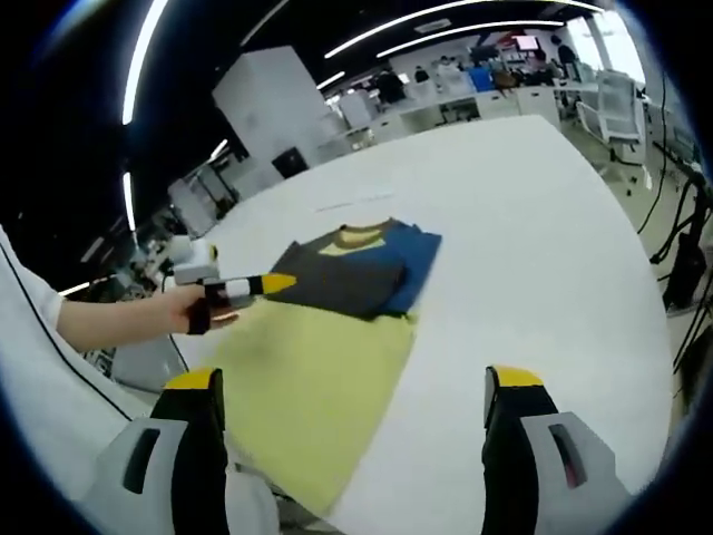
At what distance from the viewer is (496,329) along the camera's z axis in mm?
200

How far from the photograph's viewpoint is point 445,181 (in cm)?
47.4

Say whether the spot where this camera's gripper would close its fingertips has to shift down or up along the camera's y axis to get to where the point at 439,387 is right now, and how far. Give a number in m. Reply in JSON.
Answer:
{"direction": "down", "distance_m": 0.056}

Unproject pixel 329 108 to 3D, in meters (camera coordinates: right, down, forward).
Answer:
(-0.380, -2.521, 3.120)

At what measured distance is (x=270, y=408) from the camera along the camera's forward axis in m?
0.249

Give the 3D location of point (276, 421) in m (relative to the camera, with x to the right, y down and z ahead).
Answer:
(-0.092, 0.186, 0.230)

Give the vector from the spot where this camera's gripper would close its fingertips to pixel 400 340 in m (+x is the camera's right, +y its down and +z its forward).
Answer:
(0.041, 0.025, 0.121)

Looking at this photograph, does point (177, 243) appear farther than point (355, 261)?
No

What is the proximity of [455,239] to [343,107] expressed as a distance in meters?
2.573

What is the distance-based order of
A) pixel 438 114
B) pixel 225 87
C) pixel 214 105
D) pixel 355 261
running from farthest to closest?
pixel 438 114 > pixel 214 105 > pixel 225 87 > pixel 355 261

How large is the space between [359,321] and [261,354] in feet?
0.559

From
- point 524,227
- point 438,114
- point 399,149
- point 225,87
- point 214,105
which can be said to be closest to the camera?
point 524,227

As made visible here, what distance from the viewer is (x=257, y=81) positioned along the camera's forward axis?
2304 millimetres

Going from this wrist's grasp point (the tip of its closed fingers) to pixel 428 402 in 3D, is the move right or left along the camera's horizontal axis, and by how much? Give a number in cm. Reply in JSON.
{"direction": "right", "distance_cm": 5.7}

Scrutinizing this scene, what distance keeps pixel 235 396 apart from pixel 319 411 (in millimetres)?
159

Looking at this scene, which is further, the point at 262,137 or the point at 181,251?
the point at 262,137

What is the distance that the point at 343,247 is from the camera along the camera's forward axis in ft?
1.479

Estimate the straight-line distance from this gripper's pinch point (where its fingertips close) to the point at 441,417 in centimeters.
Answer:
10.7

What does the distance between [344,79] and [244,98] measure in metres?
3.333

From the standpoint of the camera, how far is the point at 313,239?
0.546m

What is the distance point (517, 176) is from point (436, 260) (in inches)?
10.86

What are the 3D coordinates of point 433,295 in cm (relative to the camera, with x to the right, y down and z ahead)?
(9.7, 3.4, 27.3)

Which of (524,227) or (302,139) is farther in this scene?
(302,139)

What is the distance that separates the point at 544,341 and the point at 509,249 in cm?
14.0

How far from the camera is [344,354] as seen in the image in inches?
10.59

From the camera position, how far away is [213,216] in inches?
205.68

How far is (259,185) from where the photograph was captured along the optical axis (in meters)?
2.195
